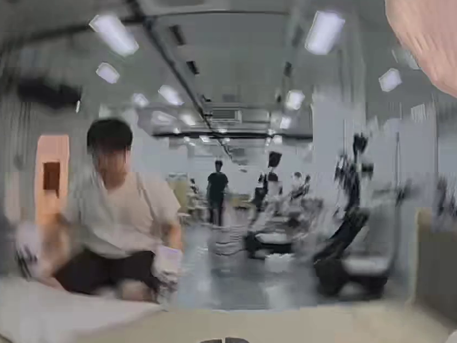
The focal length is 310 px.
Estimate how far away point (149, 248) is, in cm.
151.1
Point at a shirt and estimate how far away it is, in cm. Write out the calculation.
Pixel: (122, 220)
Opposite edges: (120, 185), (122, 257)
Size in pixels = √((122 − 120)² + (257 − 185)²) = 72 px
True size ≈ 35.7 cm
Distance from the camera = focal length × true size ÷ size in pixels = 310 × 35.7 ÷ 72 = 153.7 cm
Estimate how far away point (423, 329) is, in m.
0.766
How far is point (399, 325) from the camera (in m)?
0.832
